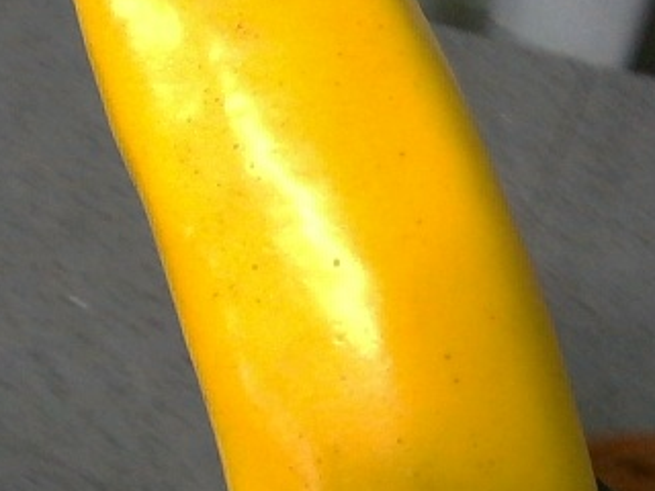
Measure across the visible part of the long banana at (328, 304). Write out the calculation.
Actual size ≈ 3.2 cm
Edges: (187, 339), (525, 257)
Apparent size = √((525 − 187)² + (339 − 257)²) = 348 px
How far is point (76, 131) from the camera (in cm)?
38.5
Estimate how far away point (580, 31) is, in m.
0.369
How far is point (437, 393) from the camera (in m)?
0.067
